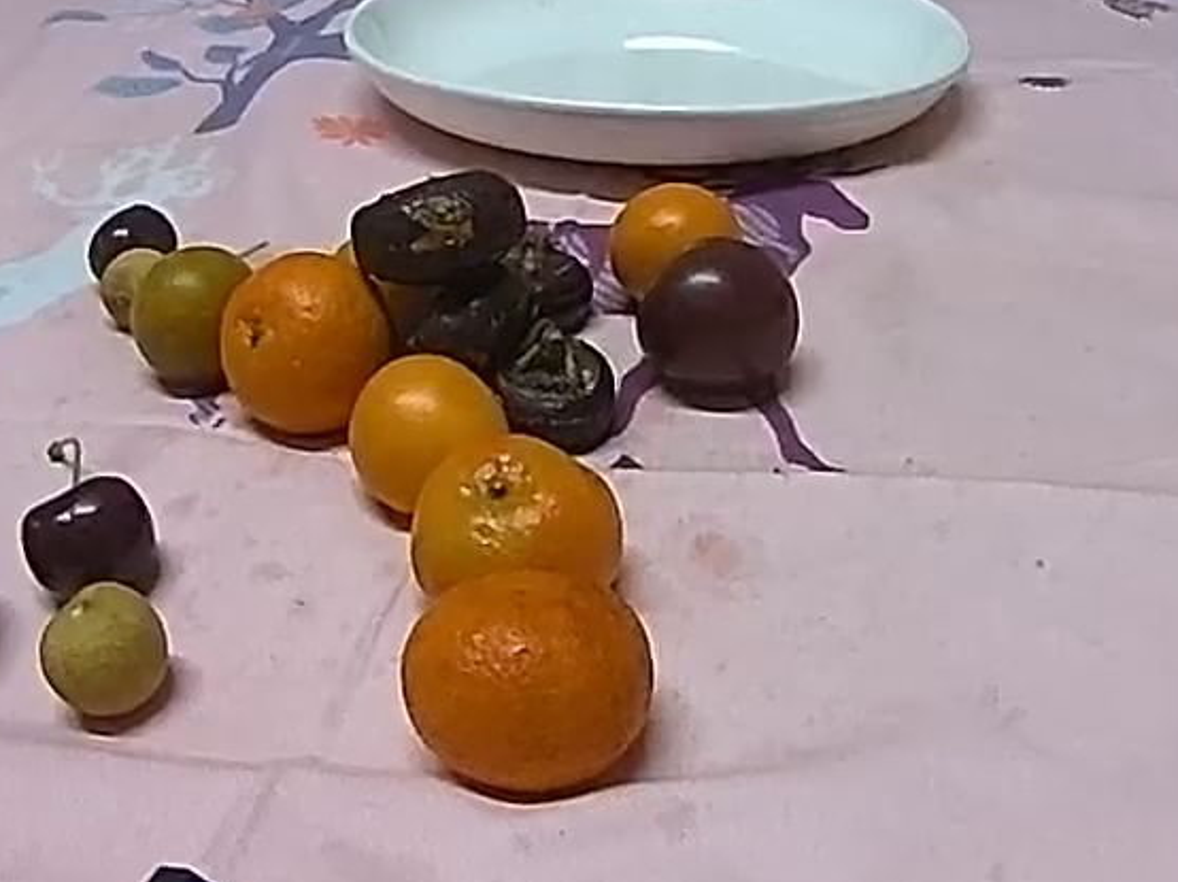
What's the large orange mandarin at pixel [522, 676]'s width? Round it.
Something like 0.04 meters.
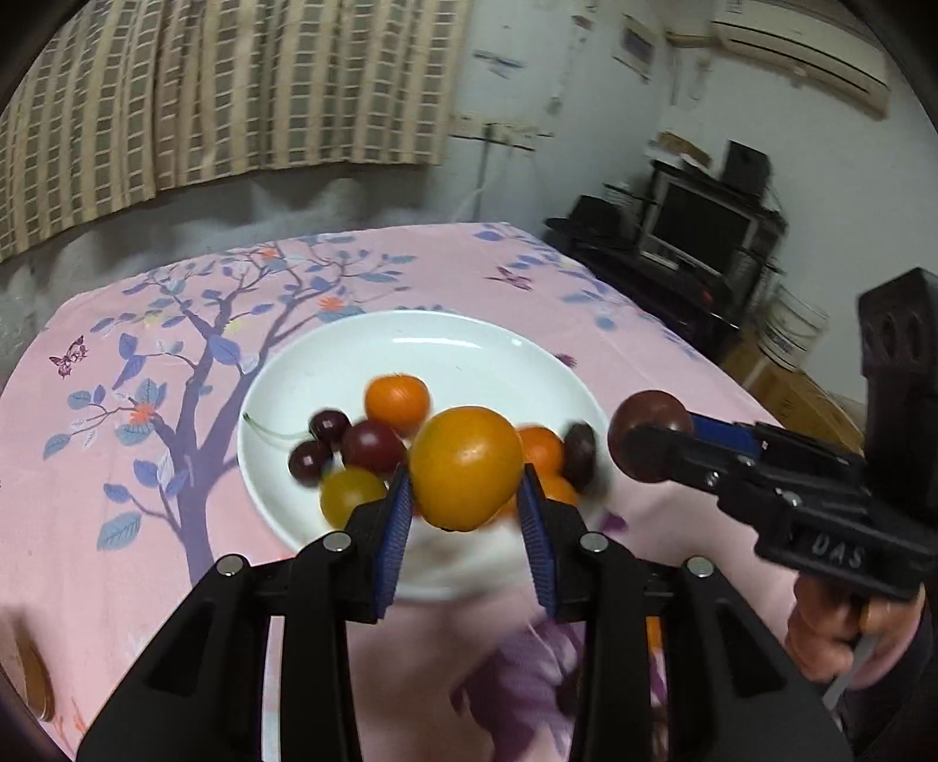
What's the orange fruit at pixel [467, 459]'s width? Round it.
Something like 0.03 meters.
